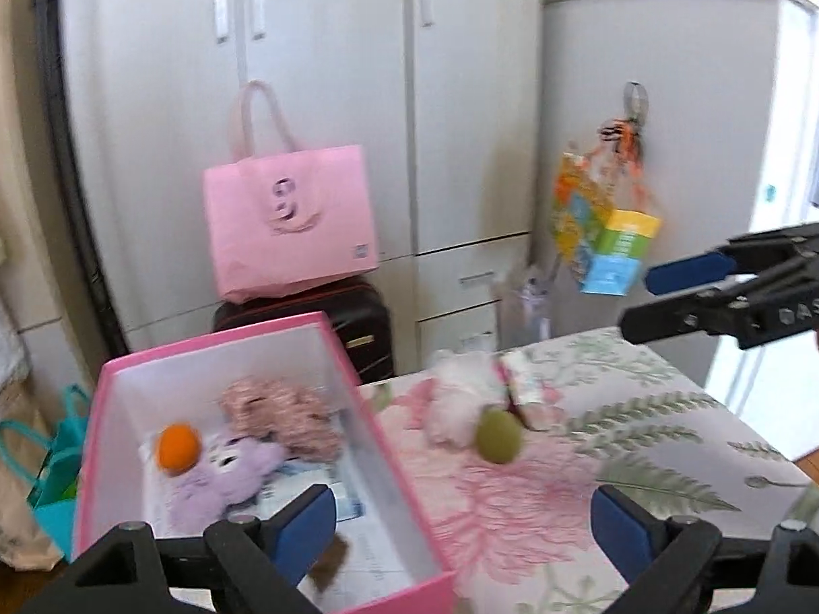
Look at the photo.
Determine whether the green ball is wider than 6.6 cm.
[A] Yes [B] No
Answer: B
how far away is the table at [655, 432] from the camera in this shot
[A] 25.6 cm [B] 47.8 cm [C] 13.7 cm
Answer: B
